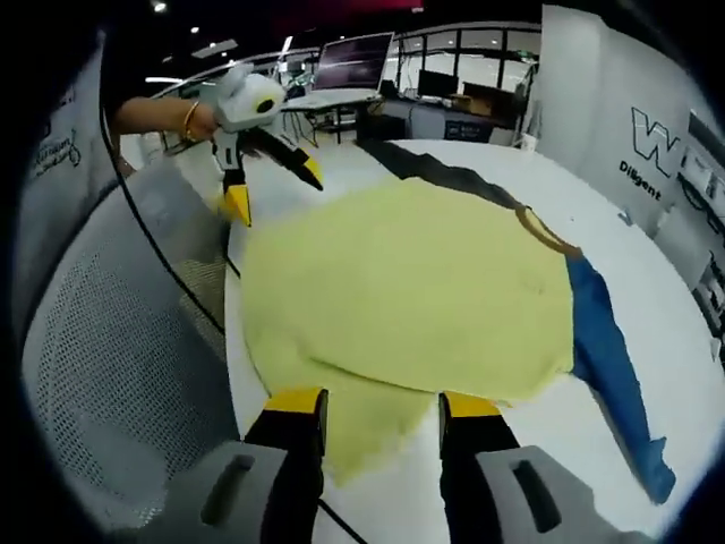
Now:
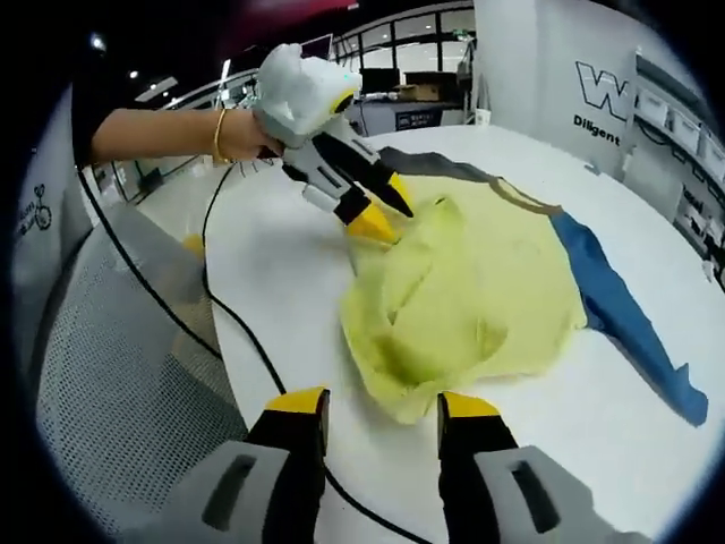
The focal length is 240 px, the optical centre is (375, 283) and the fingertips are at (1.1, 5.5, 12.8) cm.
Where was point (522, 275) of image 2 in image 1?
[519, 307]
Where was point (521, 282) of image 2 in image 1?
[516, 313]
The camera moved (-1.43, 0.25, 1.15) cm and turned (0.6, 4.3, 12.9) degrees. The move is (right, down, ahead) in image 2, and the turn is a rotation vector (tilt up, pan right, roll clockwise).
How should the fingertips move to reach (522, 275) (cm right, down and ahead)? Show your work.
Match in image 1: (519, 307)
Lens distortion: significant, but it mostly cancels in the depth
Corrected for the turn = (519, 307) rotated by (-0.6, -4.3, -12.9) degrees = (498, 279)
Disparity in x = 498 - 522 = -24 px
Pixels from centre = 498 - 375 = 123 px
Depth = (focal length · move right - pixels from centre · move ahead) / disparity = (240 · (-1.43) - 123 · 1.15) / (-24) = (-343.2 - 141.45) / (-24) = -484.65 / (-24) = 20.2 cm
Right of the camera ≈ 14.3 cm
Down from the camera ≈ -0.7 cm
Offset = (right, down, depth) - fingertips = (14.3, -0.7, 20.2) - (1.1, 5.5, 12.8) = (13.2, -6.2, 7.4) cm
Between the fingers? no
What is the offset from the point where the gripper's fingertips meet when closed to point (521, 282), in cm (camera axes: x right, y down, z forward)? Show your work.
Match in image 1: (516, 313)
Lens distortion: significant, but it mostly cancels in the depth
Corrected for the turn = (516, 313) rotated by (-0.6, -4.3, -12.9) degrees = (496, 285)
Disparity in x = 496 - 521 = -25 px
Pixels from centre = 496 - 375 = 121 px
Depth = (focal length · move right - pixels from centre · move ahead) / disparity = (240 · (-1.43) - 121 · 1.15) / (-25) = (-343.2 - 139.15) / (-25) = -482.35 / (-25) = 19.3 cm
Right of the camera ≈ 13.5 cm
Down from the camera ≈ -0.1 cm
Offset = (right, down, depth) - fingertips = (13.5, -0.1, 19.3) - (1.1, 5.5, 12.8) = (12.4, -5.6, 6.5) cm
Between the fingers? no
